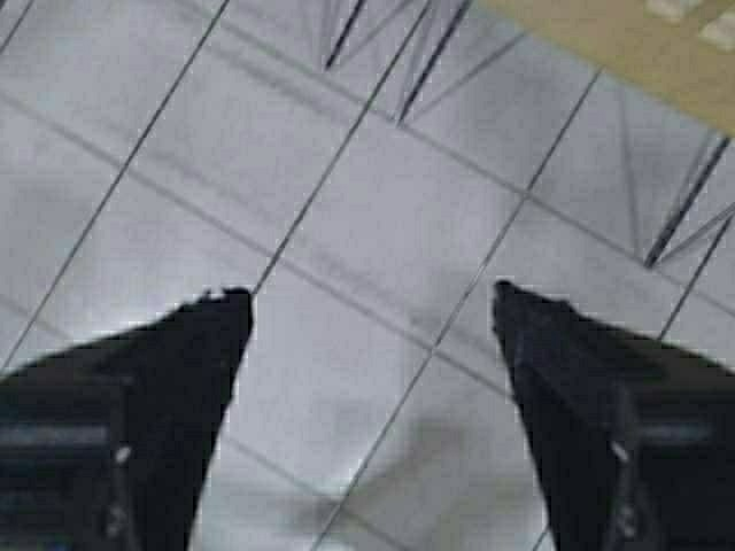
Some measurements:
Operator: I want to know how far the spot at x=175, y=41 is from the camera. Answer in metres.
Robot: The distance between the lens and the spot at x=175, y=41 is 1.118 m.
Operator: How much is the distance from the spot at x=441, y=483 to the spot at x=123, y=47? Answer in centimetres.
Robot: The straight-line distance between the spot at x=441, y=483 and the spot at x=123, y=47 is 81.2 cm.
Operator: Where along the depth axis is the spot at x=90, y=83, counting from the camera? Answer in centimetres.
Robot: Relative to the camera, the spot at x=90, y=83 sits at a depth of 114.4 cm.
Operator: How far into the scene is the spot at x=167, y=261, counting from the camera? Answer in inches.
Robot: The spot at x=167, y=261 has a depth from the camera of 44.9 in.
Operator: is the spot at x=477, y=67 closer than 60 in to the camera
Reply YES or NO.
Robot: YES
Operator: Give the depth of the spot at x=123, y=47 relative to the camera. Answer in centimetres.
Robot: The spot at x=123, y=47 appears at a camera distance of 112.6 cm.
